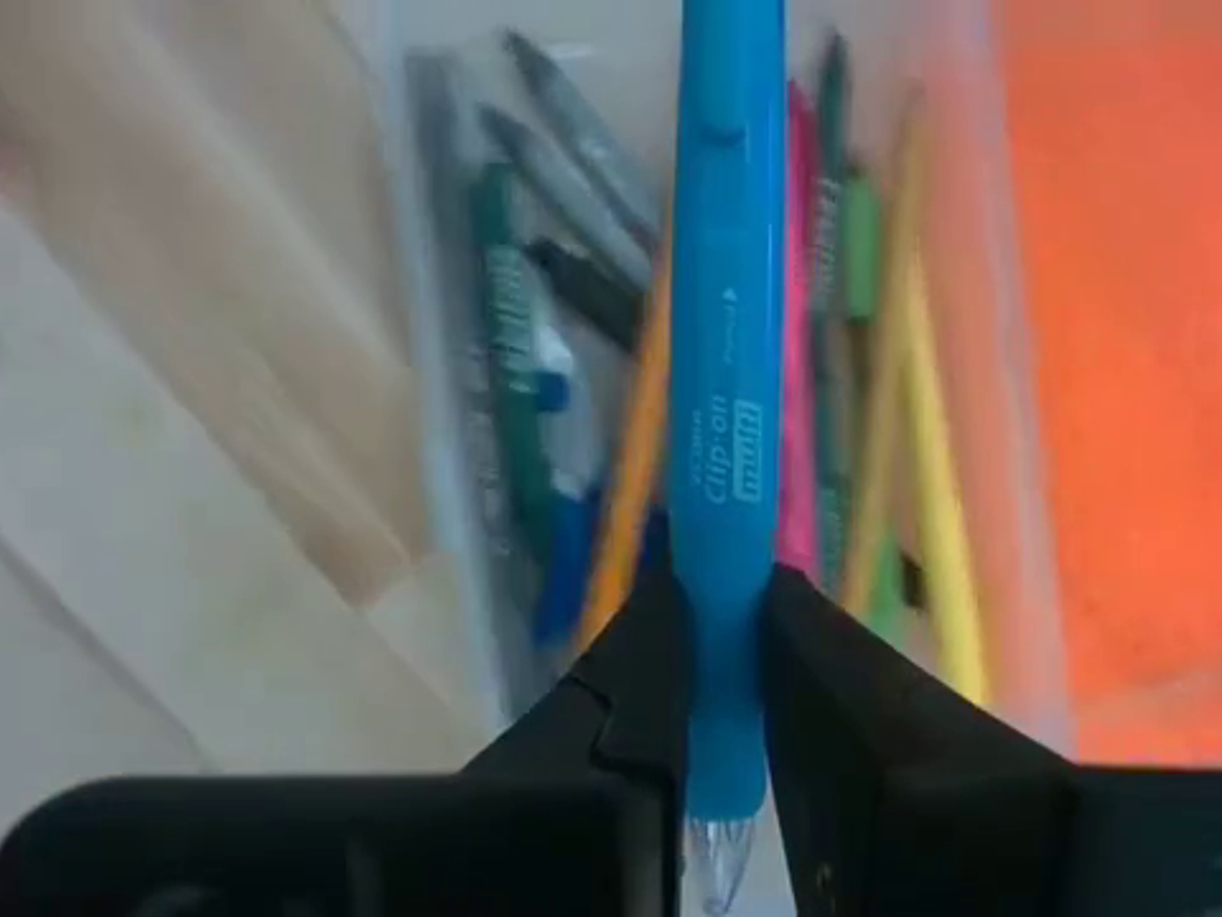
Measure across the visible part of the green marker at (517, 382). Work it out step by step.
True size: about 8.8 cm
Edge pixels: (493, 163), (538, 558)
Apparent size = sqrt((538 - 493)^2 + (558 - 163)^2) = 398 px
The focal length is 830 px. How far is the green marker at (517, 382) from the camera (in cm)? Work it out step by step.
Distance from the camera = focal length * true size / apparent size = 830 * 8.8 / 398 = 18.4 cm
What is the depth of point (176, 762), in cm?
18.0
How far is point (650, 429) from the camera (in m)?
0.187
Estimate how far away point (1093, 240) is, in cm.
23.8
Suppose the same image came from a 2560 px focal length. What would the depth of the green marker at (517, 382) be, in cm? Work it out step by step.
Distance from the camera = focal length * true size / apparent size = 2560 * 8.8 / 398 = 56.6 cm
